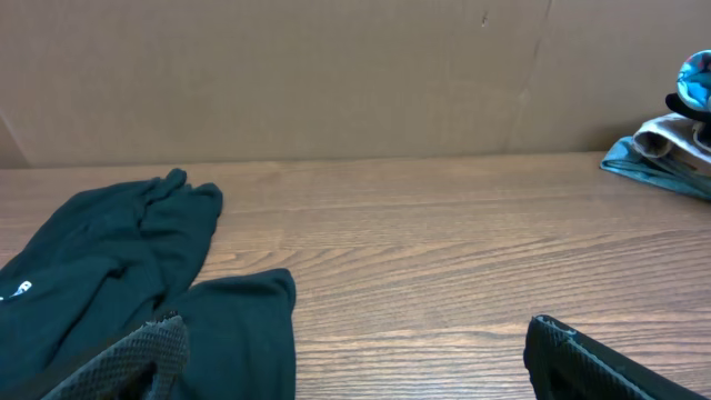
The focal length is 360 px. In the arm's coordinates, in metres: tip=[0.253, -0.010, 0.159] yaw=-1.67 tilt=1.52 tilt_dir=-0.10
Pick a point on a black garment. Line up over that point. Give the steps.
Black garment: pixel (109, 260)
Spot straight below the gripper: below the picture
Gap right in the picture ≈ -0.230 m
Gap up in the picture ≈ 0.200 m
Picture right, in the arm's axes = (cos(yaw), sin(yaw)) = (cos(-1.67), sin(-1.67)) = (-0.099, -0.995)
Picture up, in the arm's axes = (-sin(yaw), cos(yaw)) = (0.995, -0.099)
Move = gap right × picture right + gap up × picture up = -0.230 × (-0.099, -0.995) + 0.200 × (0.995, -0.099) = (0.222, 0.209) m
Target = tip + move = (0.253, -0.010) + (0.222, 0.209) = (0.475, 0.199) m
Distance to move = √(0.222² + 0.209²) = 0.305 m
Already lined up (within 0.02 m)? 0.305 ≥ 0.02, so no
